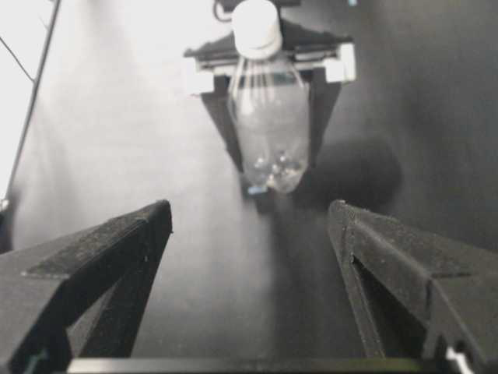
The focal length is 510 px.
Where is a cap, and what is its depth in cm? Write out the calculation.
Location: (254, 17)
Edge pixels: (233, 33), (278, 25)
Span in pixels = √((278 − 233)² + (33 − 25)²) = 46 px
True span ≈ 3.2 cm
Depth = focal length × true span / span in pixels = 510 × 3.2 / 46 = 35.5 cm
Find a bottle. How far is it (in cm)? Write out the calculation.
Location: (268, 97)
Edge pixels: (228, 96), (308, 96)
Span in pixels = 308 − 228 = 80 px
True span ≈ 6.5 cm
Depth = focal length × true span / span in pixels = 510 × 6.5 / 80 = 41.4 cm
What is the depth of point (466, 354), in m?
0.078
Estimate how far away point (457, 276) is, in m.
0.087
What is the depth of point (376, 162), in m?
0.492
